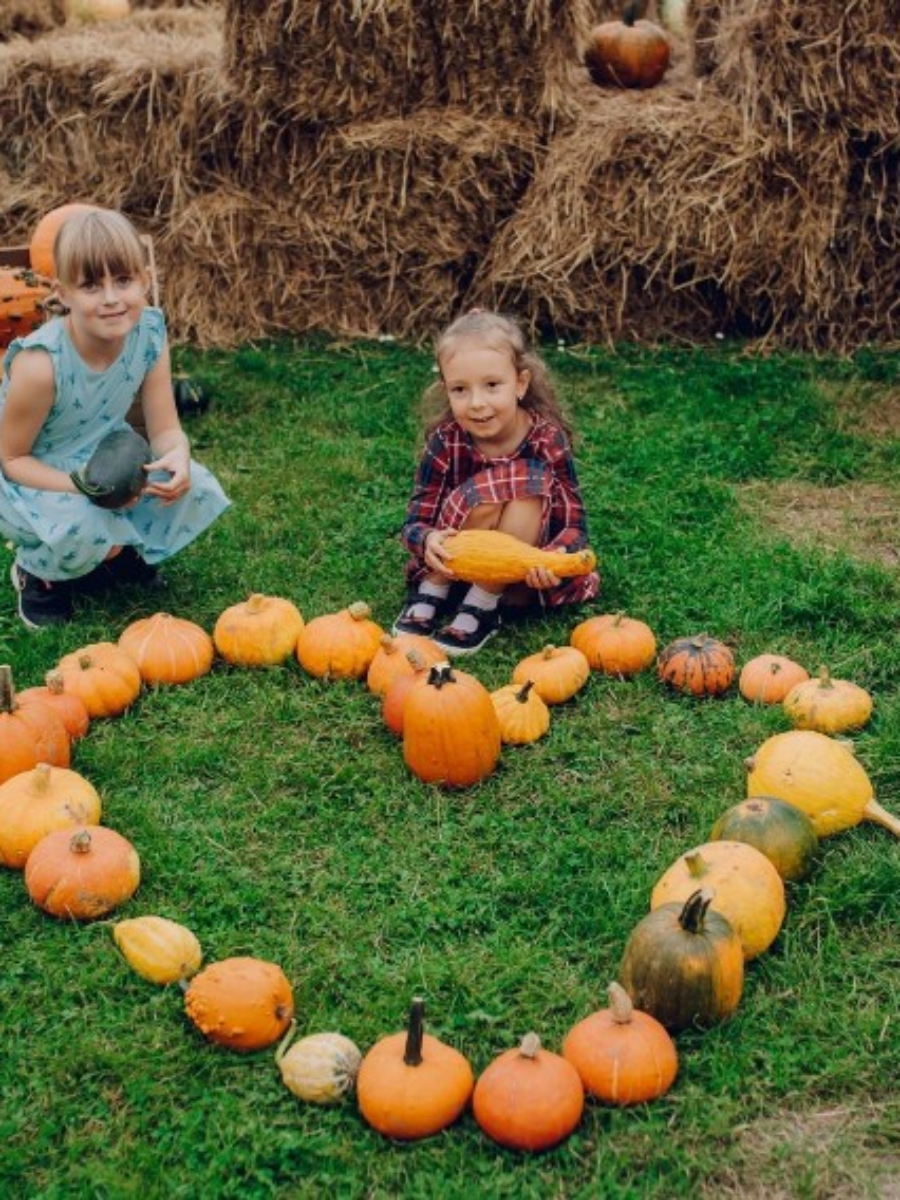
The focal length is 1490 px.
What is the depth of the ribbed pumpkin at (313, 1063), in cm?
324.2
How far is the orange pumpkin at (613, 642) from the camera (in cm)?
494.5
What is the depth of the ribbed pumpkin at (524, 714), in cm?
457.0
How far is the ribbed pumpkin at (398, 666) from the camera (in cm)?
478.1
